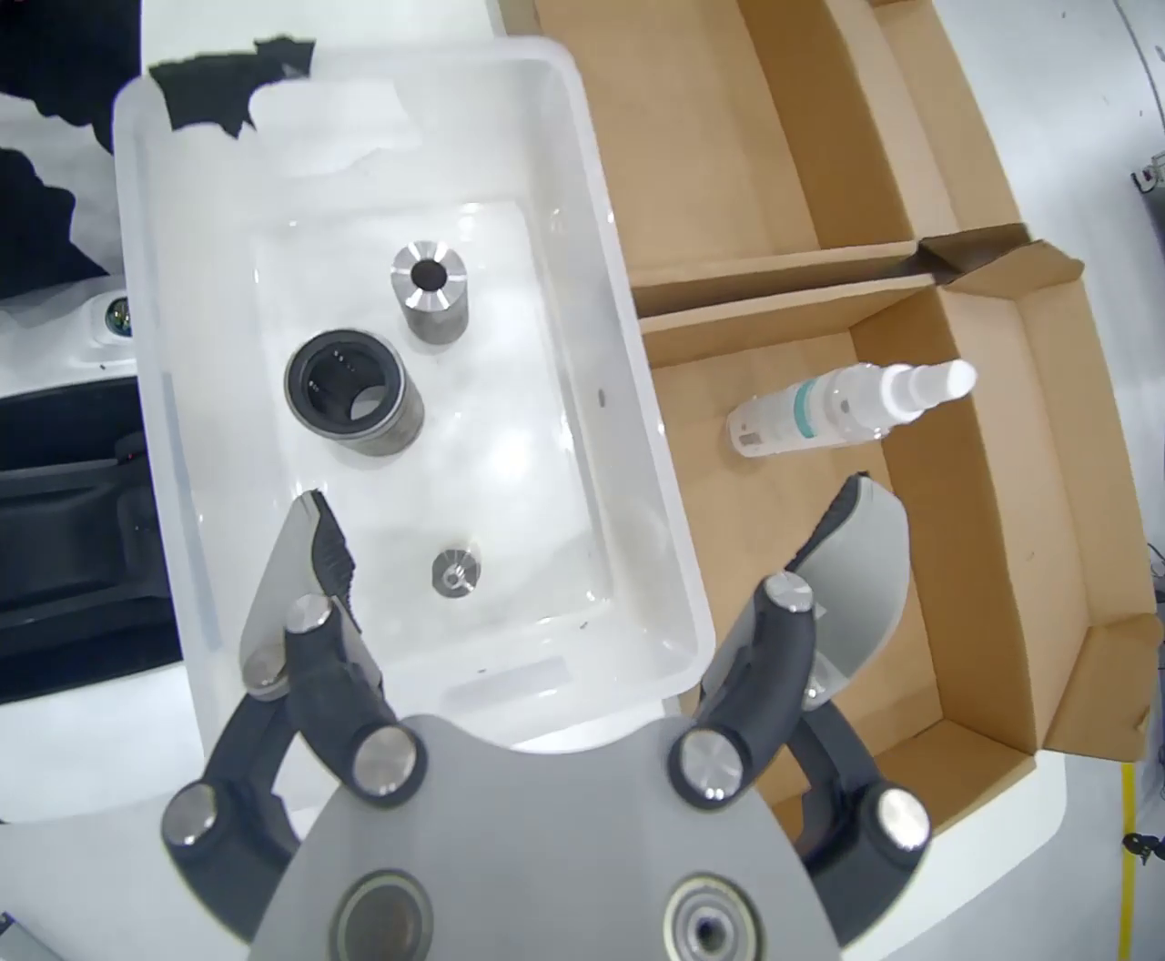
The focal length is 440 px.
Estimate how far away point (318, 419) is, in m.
0.189
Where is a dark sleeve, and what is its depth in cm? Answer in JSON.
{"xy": [353, 391], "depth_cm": 24.9}
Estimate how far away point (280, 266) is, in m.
0.255
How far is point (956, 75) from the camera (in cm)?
36.9
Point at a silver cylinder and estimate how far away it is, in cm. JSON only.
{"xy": [430, 290], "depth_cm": 22.1}
